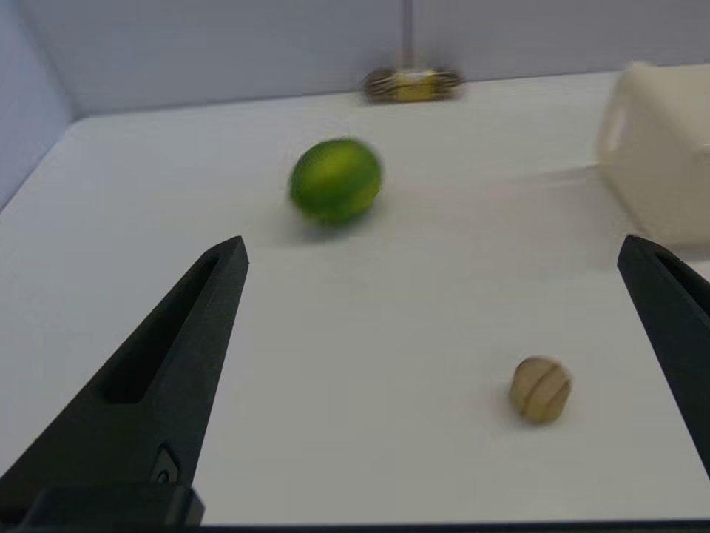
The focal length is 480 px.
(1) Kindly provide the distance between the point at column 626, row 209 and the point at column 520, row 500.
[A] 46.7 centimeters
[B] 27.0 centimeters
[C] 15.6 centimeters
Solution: [B]
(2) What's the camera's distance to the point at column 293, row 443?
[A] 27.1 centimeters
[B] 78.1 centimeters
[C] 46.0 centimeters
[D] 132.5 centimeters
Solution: [A]
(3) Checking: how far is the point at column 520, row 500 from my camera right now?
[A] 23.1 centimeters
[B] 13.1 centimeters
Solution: [A]
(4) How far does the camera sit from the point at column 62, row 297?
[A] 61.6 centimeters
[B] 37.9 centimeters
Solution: [B]
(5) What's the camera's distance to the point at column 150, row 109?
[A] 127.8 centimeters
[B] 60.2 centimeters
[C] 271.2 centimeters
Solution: [B]
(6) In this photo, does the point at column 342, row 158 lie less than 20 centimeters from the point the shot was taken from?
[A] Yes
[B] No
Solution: [B]
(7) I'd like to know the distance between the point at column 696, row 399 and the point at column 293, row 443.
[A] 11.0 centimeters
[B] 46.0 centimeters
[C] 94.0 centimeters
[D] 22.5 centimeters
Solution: [D]
